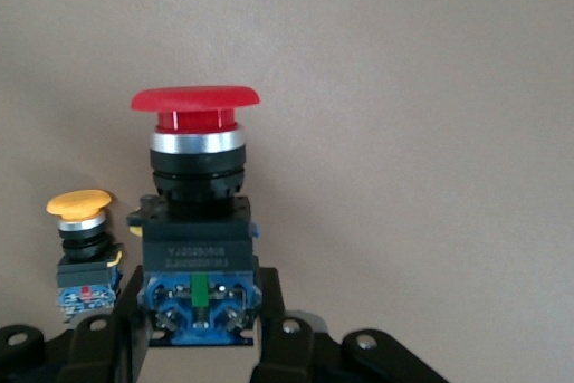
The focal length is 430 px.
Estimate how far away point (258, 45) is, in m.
0.285
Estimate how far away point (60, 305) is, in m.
0.271
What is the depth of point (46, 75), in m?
0.285
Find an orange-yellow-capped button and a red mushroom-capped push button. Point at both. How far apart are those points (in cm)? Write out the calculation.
Orange-yellow-capped button: at (84, 204), depth ≈ 26.1 cm
Red mushroom-capped push button: at (188, 109), depth ≈ 12.0 cm
Gap across the image ≈ 9.3 cm
Depth gap = 26.1 - 12.0 = 14.1 cm
Total distance = √(gap across the image² + depth gap²) = √(9.3² + 14.1²) = 16.9 cm
